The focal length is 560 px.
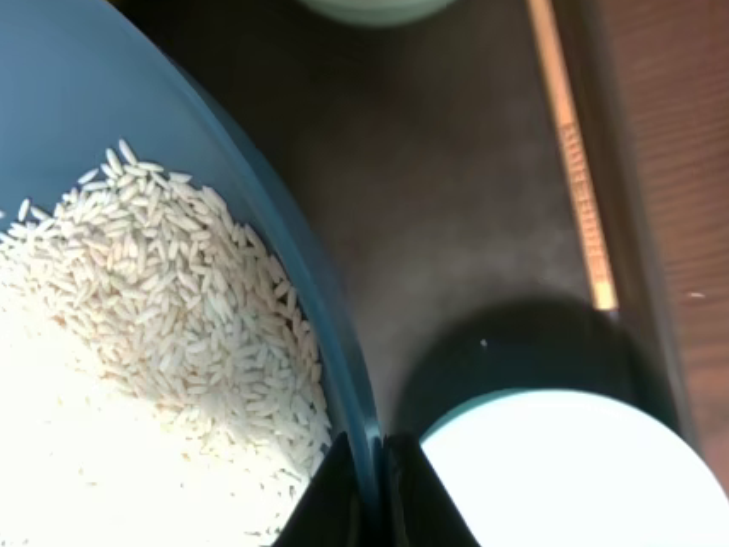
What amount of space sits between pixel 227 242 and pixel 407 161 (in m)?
0.116

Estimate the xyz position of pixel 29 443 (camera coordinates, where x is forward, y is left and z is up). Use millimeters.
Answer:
(144, 87, -44)

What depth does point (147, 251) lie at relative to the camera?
0.126 m

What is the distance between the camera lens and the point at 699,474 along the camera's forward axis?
0.181 m

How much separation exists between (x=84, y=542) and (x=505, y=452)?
5.89 inches

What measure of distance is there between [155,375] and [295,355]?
36 mm

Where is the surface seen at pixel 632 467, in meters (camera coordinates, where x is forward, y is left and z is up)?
(0.215, -0.105, -0.076)

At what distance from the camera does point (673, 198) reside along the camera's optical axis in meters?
0.216

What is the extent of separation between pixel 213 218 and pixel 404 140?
11.7 centimetres

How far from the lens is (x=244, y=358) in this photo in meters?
0.124

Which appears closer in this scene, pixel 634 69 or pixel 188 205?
pixel 188 205

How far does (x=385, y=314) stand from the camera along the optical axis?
8.81 inches

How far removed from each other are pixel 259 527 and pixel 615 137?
0.615 ft

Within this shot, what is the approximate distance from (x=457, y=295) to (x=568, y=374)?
2.15 inches

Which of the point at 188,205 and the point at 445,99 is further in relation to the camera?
the point at 445,99

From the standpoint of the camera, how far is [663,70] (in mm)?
212

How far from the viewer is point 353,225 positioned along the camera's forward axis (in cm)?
22.3

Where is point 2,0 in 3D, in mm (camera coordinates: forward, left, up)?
(116, 77, 58)

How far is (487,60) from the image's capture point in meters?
0.215

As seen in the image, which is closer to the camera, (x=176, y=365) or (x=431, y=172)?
(x=176, y=365)

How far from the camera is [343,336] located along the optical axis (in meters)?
0.088
